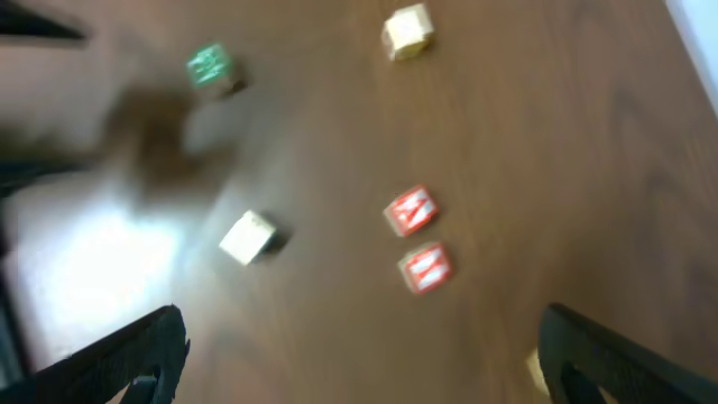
**Looking at this photo, what's the depth of the spot at pixel (691, 19)? Answer in millimeters. Return JSON.**
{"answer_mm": 399}

**Find the distance between the spot at pixel (54, 85) and the camera. Answer in millimeters. Return JSON.**
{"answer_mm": 347}

**Find the distance between the spot at pixel (596, 94) and the spot at pixel (47, 323). Answer in millimeters. Return JSON.**
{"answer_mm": 586}

**In this picture, how far from the camera is the spot at pixel (47, 323)? Answer in millimeters. Return JSON.**
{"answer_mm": 329}

**Would you say the spot at pixel (433, 49) sits under 600 mm away from the camera? Return JSON.**
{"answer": true}

**What's the range from the camera to the spot at pixel (364, 112)? Answer in millimeters. Return JSON.**
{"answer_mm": 365}

**how far away is the spot at pixel (134, 90) from the camera in this shot
Answer in millimeters. Return JSON.**
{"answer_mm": 352}

